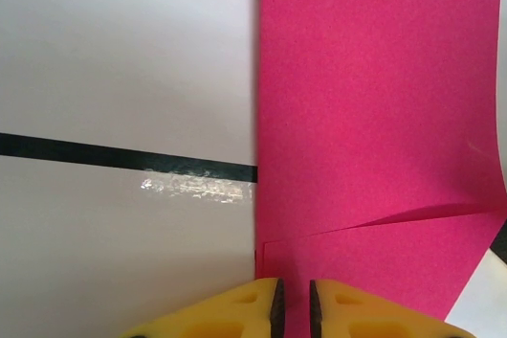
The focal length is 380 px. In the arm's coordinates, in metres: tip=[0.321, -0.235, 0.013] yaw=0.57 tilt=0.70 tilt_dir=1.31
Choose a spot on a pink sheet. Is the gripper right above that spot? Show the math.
Pink sheet: at (380, 14)
Going straight down, the gripper lands at: (290, 292)
Gap right in the picture ~ 0.029 m
Gap up in the picture ~ 0.075 m
Picture right, in the arm's axes = (cos(yaw), sin(yaw)) = (cos(0.57), sin(0.57)) = (0.842, 0.540)
Picture up, in the arm's axes = (-sin(yaw), cos(yaw)) = (-0.540, 0.842)
Move = gap right * picture right + gap up * picture up = 0.029 * (0.842, 0.540) + 0.075 * (-0.540, 0.842) = (-0.016, 0.079) m
Goal = tip + move = (0.321, -0.235) + (-0.016, 0.079) = (0.305, -0.156) m
Distance to move = sqrt((-0.016)**2 + 0.079**2) = 0.081 m
Lined up (within 0.02 m)? 0.081 >= 0.02, so no
